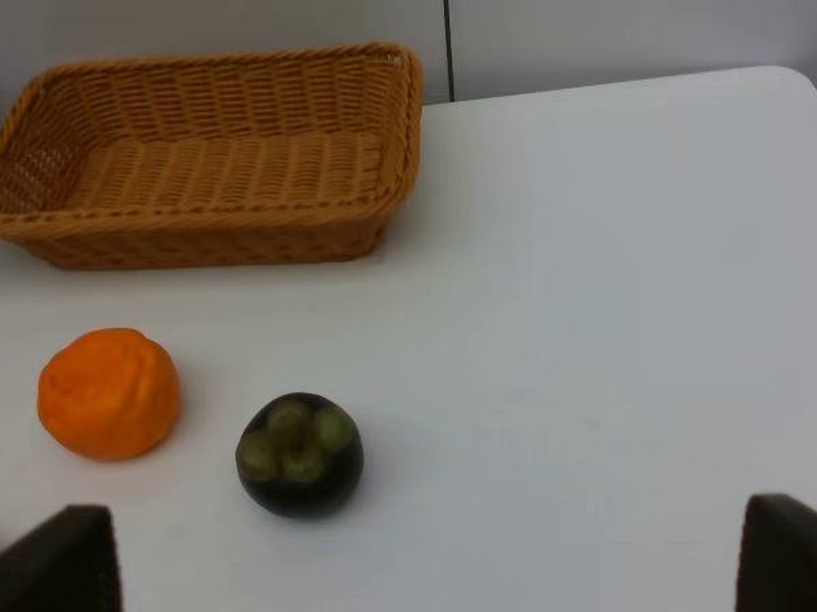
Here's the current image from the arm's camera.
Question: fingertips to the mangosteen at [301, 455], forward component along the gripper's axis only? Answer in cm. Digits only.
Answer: 23.6

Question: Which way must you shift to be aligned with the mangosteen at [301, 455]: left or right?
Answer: left

